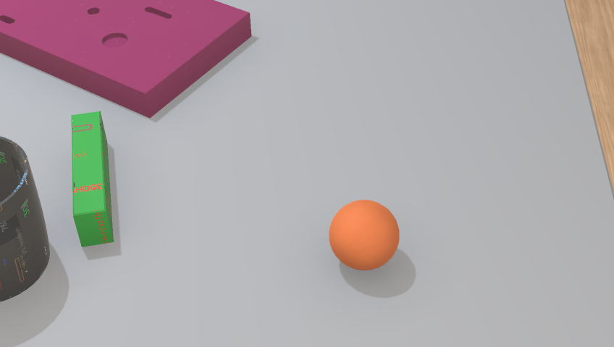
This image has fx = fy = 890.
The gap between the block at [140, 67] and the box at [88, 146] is 3.5 cm.
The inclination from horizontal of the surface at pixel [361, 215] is 11 degrees.
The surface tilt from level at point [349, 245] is 65 degrees.
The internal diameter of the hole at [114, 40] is 1.9 cm.
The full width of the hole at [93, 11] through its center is 1.0 cm.
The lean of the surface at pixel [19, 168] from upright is 0 degrees.
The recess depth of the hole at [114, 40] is 0.4 cm.
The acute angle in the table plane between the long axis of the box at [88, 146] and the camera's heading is 11 degrees.
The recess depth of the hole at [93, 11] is 0.5 cm.
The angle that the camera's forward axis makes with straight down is 48 degrees.
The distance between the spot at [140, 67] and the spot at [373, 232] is 23.4 cm.
